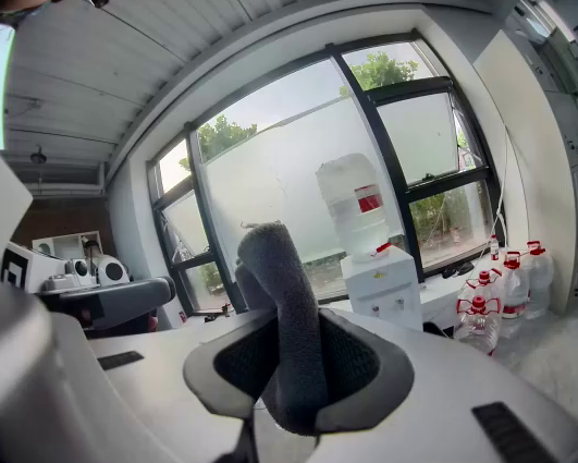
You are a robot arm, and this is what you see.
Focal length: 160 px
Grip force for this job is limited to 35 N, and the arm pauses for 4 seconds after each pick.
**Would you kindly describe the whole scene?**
A dark grey cloth is held upright in a gripper in the foreground of a bright indoor room. Behind it are large black-framed windows, a white water dispenser and several clear bottles with red caps. White and grey equipment stands on the left, and green foliage shows through the windows.

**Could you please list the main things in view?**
Grey cloth, gripper, water dispenser, water bottles, windows, robotic equipment.

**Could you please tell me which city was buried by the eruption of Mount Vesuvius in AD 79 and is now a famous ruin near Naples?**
The city was Pompeii.

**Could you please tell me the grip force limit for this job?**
The grip force limit is 35 N.

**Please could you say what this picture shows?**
It shows a wide-angle view from a gripper holding a grey cloth in a room with large windows and a water dispenser.

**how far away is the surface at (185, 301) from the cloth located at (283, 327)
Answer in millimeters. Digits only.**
2579

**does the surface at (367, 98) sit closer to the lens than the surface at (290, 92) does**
Yes

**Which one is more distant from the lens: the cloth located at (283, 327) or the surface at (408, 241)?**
surface at (408, 241)

